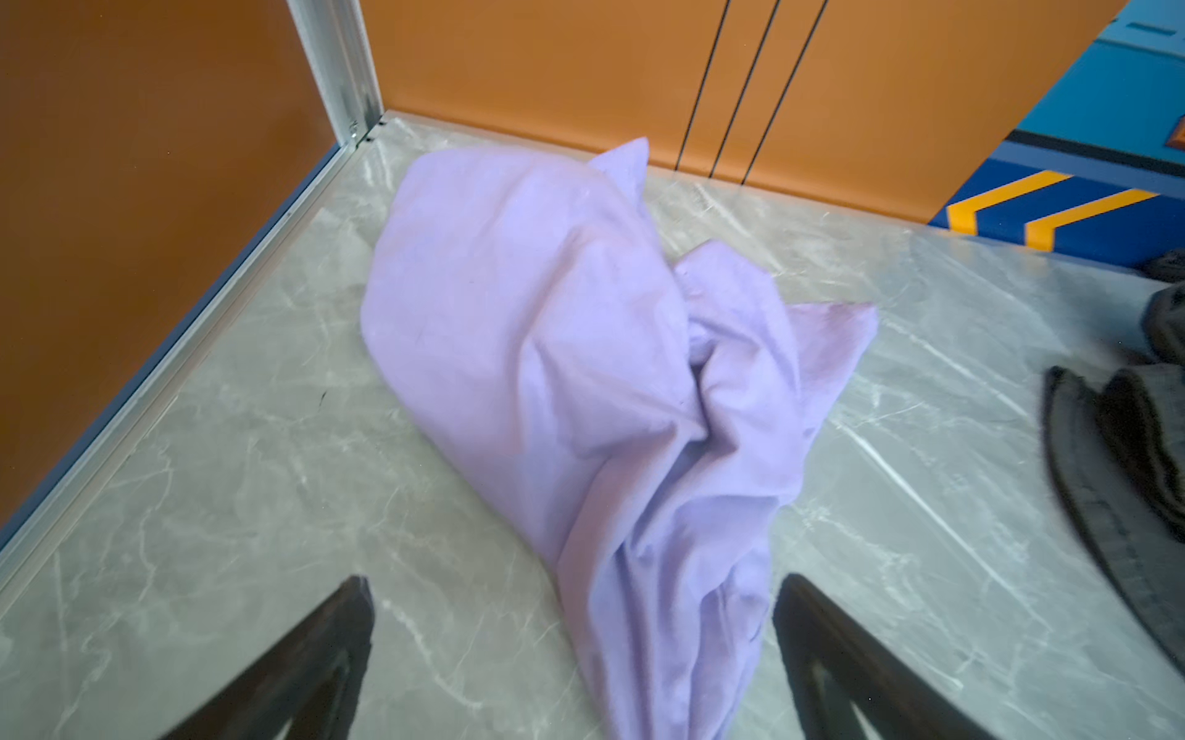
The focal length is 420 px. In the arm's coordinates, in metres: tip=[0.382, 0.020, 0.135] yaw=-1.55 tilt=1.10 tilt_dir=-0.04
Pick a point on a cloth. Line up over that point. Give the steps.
Cloth: pixel (623, 391)
Spot straight below the gripper: (544, 646)
Error right in the picture: about 0.034 m
Error up in the picture: about 0.099 m
Picture right, in the arm's axes = (cos(yaw), sin(yaw)) = (cos(-1.55), sin(-1.55)) = (0.021, -1.000)
Picture up, in the arm's axes = (-sin(yaw), cos(yaw)) = (1.000, 0.021)
Move = error right * picture right + error up * picture up = 0.034 * (0.021, -1.000) + 0.099 * (1.000, 0.021) = (0.100, -0.032) m
Target = tip + move = (0.382, 0.020) + (0.100, -0.032) = (0.482, -0.012) m
Length of the move = sqrt(0.100^2 + (-0.032)^2) = 0.105 m
Lined up to begin with (within 0.02 m)? 0.105 >= 0.02, so no
